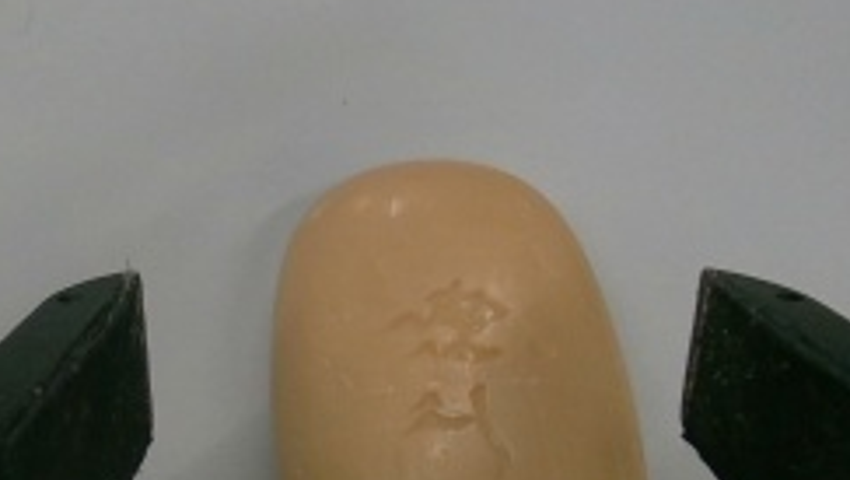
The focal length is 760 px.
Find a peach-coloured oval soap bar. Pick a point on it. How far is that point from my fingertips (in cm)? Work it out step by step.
Where the fingertips would meet: pixel (404, 324), depth ≈ 11.4 cm
Peach-coloured oval soap bar: pixel (459, 457), depth ≈ 11.1 cm
Ahead = object depth - fingertip depth = 11.1 - 11.4 = -0.3 cm
Right of the fingertips ≈ 0.8 cm
Down from the fingertips ≈ 1.9 cm
Straight-line distance = sqrt(ahead^2 + right^2 + down^2) = sqrt((-0.3)^2 + 0.8^2 + 1.9^2) = 2.1 cm
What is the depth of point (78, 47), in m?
0.182
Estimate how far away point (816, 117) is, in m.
0.168
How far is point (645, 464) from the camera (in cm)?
13.4
